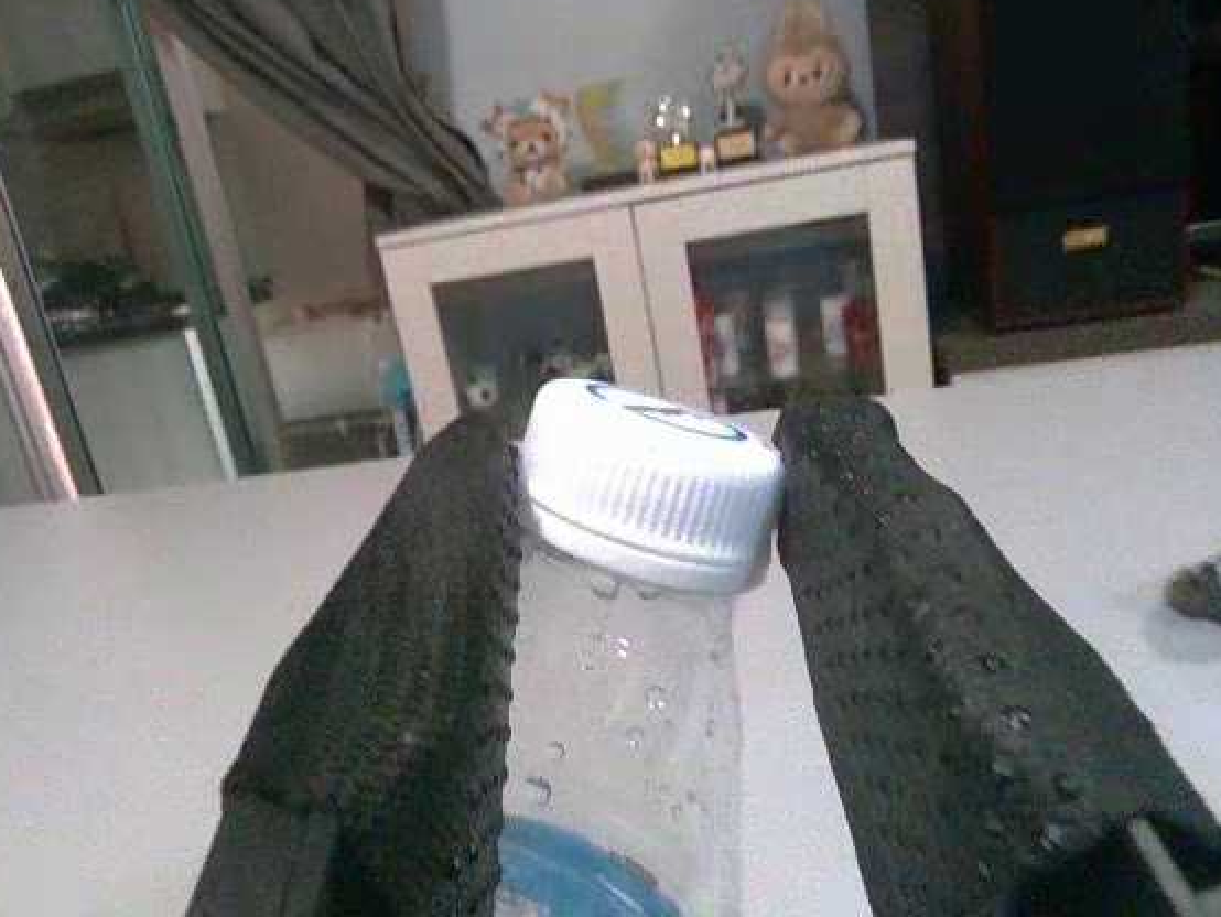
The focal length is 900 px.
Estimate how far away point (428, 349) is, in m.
1.212
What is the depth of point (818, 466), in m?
0.088
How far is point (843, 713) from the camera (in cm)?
7.9
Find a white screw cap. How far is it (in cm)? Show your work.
Pixel: (649, 488)
Edges: (521, 453), (773, 525)
Size in pixels = sqrt((773 - 521)^2 + (525 - 453)^2) = 262 px
Physical size: about 2.8 cm
Depth = focal length * physical size / size in pixels = 900 * 2.8 / 262 = 9.6 cm
